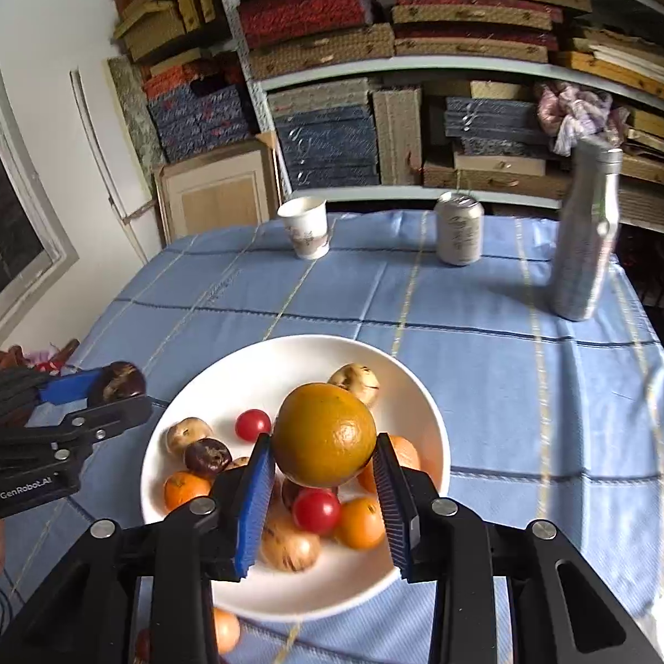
To slide the large orange located at <324, 442> away from the small dark fruit located at <207, 457>, which way should I push it, right or left, from the camera's view?
Right.

To help someone find the large orange located at <324, 442>, should I tell them to look left of the small dark fruit located at <207, 457> in the image?
No.

In a nearest-first ordering of the large orange located at <324, 442> and the small dark fruit located at <207, 457> by distance from the camera, would placing the small dark fruit located at <207, 457> second be wrong or correct?
Correct.

